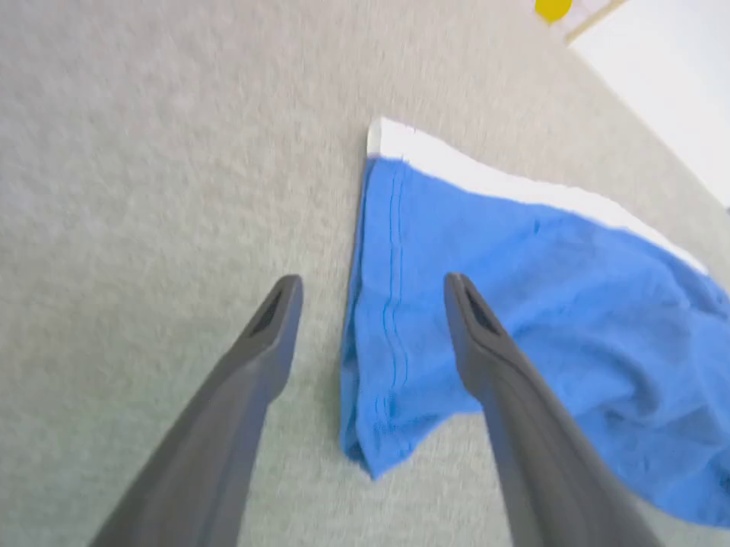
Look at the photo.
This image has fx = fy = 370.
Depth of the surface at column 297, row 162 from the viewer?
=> The surface at column 297, row 162 lies at roughly 0.177 metres from the camera.
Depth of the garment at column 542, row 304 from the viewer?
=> The garment at column 542, row 304 lies at roughly 0.202 metres from the camera.
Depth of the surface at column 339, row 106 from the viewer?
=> The surface at column 339, row 106 lies at roughly 0.196 metres from the camera.
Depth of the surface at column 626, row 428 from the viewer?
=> The surface at column 626, row 428 lies at roughly 0.212 metres from the camera.
